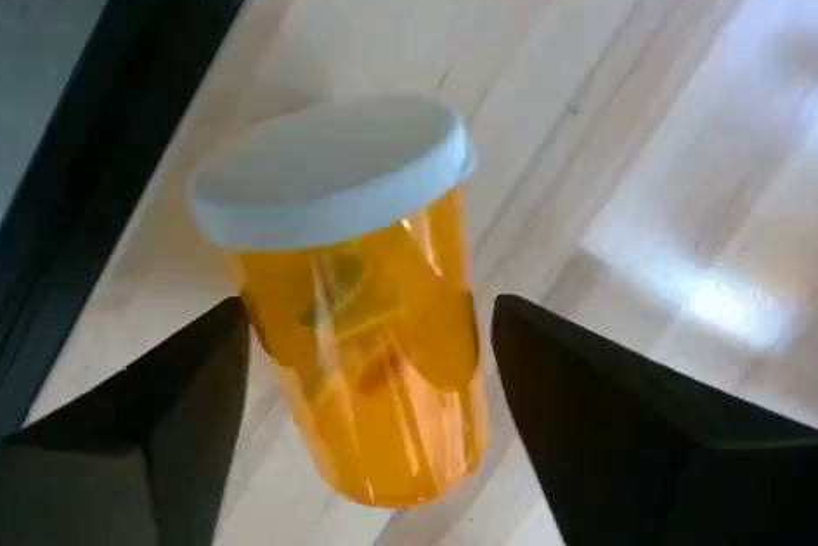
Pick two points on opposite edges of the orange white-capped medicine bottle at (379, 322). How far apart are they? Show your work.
Actual size ≈ 7.6 cm
Opposite edges: (308, 109), (437, 496)
Size in pixels = √((437 - 308)² + (496 - 109)²) = 408 px
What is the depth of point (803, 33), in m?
0.134
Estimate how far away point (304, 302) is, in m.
0.089
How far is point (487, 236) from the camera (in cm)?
13.0
